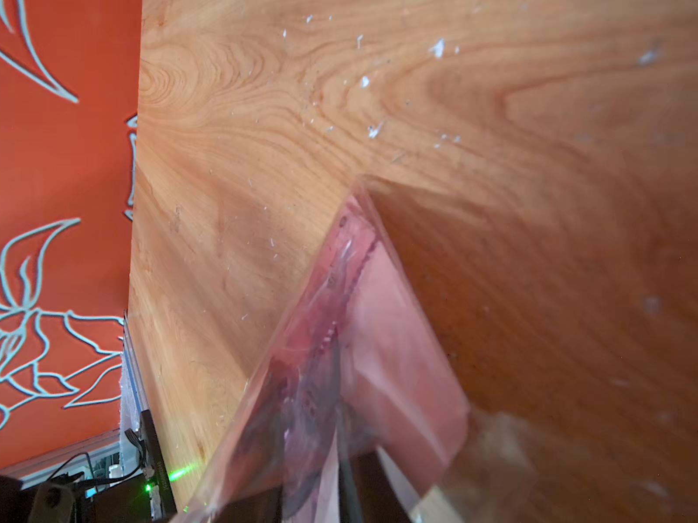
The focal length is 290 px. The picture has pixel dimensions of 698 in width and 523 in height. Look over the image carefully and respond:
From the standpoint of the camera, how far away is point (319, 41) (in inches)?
4.73

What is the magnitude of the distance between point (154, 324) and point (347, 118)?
13.63 inches

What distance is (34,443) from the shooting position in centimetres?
48.9

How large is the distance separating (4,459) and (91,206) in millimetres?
474

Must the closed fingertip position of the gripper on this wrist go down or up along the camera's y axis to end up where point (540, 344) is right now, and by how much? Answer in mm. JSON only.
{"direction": "up", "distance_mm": 31}

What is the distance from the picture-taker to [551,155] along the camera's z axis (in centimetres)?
7.1

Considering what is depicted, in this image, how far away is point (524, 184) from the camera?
75 millimetres

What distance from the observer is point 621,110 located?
6.4 centimetres

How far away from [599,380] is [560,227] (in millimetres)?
30

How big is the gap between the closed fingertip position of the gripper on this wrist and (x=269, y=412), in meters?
0.02

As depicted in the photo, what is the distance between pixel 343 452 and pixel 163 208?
12.18 inches

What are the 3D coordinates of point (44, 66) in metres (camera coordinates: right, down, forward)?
(-0.394, -0.236, 0.325)

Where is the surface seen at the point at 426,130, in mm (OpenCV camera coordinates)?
(23, -36, 90)

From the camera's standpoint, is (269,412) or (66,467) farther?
(66,467)

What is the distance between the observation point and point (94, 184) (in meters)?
0.41

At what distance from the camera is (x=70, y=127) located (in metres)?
0.36

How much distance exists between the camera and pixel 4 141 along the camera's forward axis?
32.3 centimetres

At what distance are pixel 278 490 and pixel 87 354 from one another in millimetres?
644

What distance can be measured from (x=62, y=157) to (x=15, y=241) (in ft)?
0.44

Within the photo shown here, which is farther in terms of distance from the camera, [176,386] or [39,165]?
[39,165]

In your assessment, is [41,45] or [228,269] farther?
[41,45]

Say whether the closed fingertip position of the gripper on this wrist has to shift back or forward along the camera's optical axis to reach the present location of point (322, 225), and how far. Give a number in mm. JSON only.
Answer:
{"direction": "forward", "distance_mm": 27}

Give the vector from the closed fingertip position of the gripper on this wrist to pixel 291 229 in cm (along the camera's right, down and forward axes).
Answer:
(-1.6, -6.3, 4.2)

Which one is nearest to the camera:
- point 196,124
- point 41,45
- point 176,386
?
point 196,124

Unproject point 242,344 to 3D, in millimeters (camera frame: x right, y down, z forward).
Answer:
(-66, 48, 175)

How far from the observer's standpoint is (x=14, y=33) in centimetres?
29.8

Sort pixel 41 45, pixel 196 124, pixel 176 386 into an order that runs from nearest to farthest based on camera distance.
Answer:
pixel 196 124
pixel 176 386
pixel 41 45
